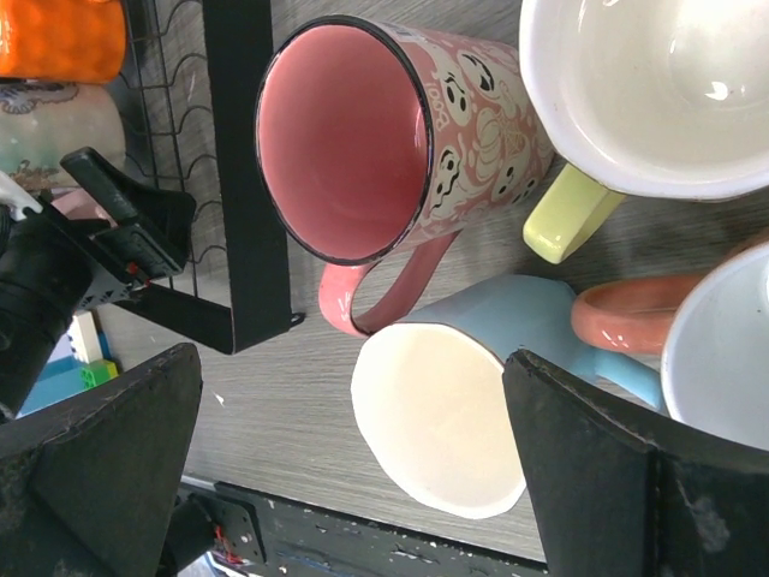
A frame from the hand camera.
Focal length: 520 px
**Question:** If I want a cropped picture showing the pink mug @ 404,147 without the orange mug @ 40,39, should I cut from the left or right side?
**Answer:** left

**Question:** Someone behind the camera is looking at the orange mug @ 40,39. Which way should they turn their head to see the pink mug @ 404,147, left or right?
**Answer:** right

